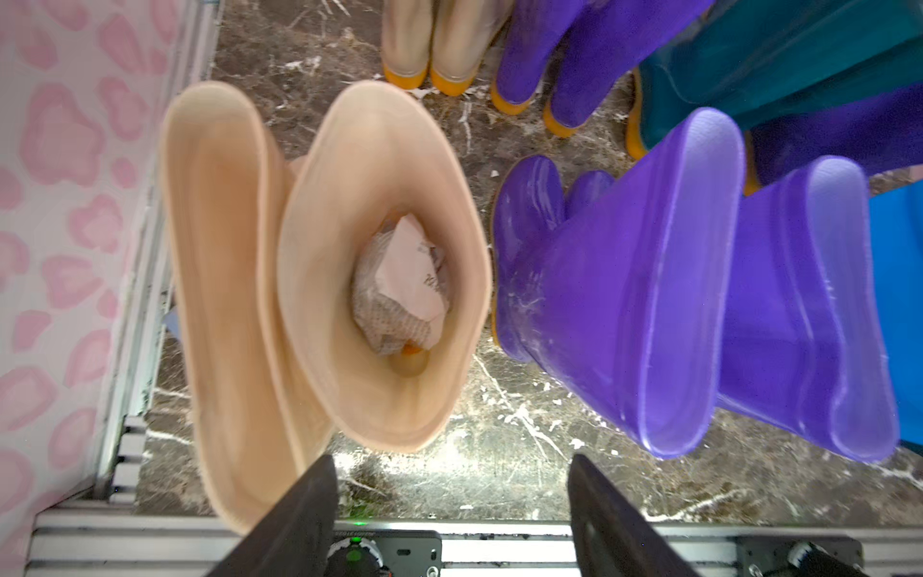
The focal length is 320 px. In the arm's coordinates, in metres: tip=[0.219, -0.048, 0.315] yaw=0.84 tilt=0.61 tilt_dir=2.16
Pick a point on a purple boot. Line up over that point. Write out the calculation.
Purple boot: at (805, 379)
Spot straight below the gripper: (433, 424)
Error right in the image: about 0.222 m
Error up in the image: about 0.010 m
Image right, in the arm's axes = (cos(yaw), sin(yaw)) = (cos(0.84), sin(0.84)) = (0.667, 0.745)
Image up, in the arm's axes = (-sin(yaw), cos(yaw)) = (-0.745, 0.667)
Move = error right * image right + error up * image up = 0.222 * (0.667, 0.745) + 0.010 * (-0.745, 0.667) = (0.141, 0.172) m
New position = tip + move = (0.219, -0.048) + (0.141, 0.172) = (0.360, 0.124) m
Distance to move = sqrt(0.141^2 + 0.172^2) = 0.222 m
Lined up already (within 0.02 m)? 0.222 >= 0.02, so no
